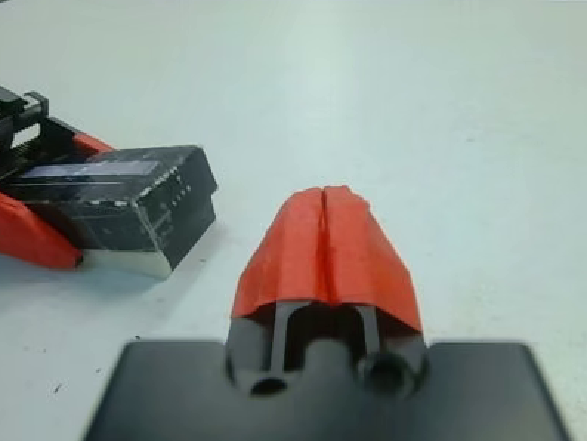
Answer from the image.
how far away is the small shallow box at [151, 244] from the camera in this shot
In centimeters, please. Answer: Roughly 19.8 cm.
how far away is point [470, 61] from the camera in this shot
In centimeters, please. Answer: Roughly 43.4 cm.
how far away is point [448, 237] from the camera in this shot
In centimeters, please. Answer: Roughly 21.4 cm.
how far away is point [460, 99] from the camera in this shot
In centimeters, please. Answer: Roughly 35.4 cm.
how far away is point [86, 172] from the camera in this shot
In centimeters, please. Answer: Roughly 22.2 cm.
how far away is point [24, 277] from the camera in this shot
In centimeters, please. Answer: Roughly 21.6 cm.
